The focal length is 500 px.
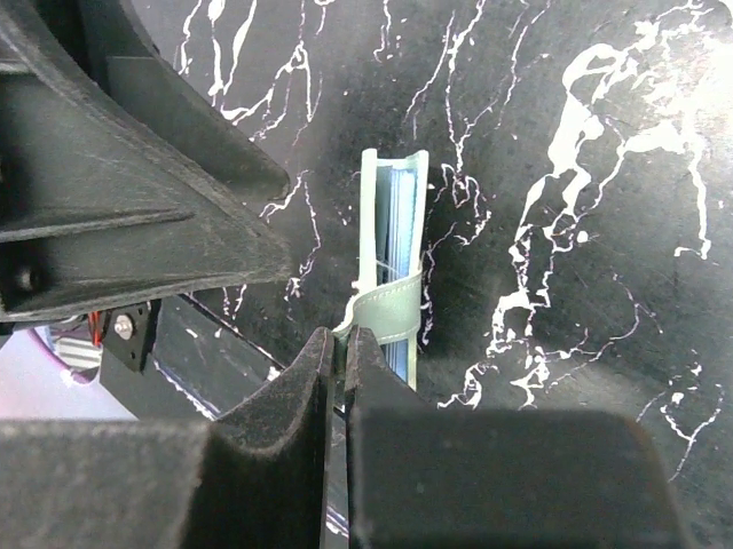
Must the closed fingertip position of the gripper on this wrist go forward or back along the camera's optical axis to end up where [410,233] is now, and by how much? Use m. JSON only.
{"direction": "forward", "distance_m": 0.033}

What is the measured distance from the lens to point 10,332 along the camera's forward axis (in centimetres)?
34.3

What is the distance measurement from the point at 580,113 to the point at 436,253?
86 mm

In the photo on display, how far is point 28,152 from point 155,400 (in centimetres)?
29.9

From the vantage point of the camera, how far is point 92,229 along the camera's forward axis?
13.2 cm

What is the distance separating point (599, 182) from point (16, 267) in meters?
0.201

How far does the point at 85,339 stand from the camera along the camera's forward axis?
428 mm

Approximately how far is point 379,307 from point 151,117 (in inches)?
5.05

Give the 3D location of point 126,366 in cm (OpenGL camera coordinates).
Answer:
(-19.2, -7.4, -39.5)

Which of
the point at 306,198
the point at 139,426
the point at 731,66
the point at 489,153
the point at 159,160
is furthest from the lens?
the point at 306,198

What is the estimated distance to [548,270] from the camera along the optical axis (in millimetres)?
214

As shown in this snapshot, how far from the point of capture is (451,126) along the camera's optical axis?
0.228m

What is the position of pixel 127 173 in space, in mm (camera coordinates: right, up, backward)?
(-65, 27, -134)

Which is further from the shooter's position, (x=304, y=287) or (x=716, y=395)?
(x=304, y=287)

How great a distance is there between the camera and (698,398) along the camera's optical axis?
19.0cm

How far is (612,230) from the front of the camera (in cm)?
19.8

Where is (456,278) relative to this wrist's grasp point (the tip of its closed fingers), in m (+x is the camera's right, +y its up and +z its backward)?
(0.050, 0.017, -0.088)

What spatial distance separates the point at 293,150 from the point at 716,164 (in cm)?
19.7

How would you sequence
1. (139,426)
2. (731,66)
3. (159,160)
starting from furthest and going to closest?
1. (731,66)
2. (159,160)
3. (139,426)

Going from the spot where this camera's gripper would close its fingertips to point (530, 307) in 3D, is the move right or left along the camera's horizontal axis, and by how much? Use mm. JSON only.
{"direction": "right", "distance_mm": 80}

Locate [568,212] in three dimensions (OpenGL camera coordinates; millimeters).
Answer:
(84, 26, -206)

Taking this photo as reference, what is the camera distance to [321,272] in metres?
0.280

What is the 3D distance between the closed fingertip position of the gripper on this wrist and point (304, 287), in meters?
0.143

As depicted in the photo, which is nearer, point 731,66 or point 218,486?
point 218,486

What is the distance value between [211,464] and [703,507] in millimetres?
229

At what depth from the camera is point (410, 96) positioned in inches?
9.31

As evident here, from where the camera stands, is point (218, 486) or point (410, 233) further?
point (410, 233)
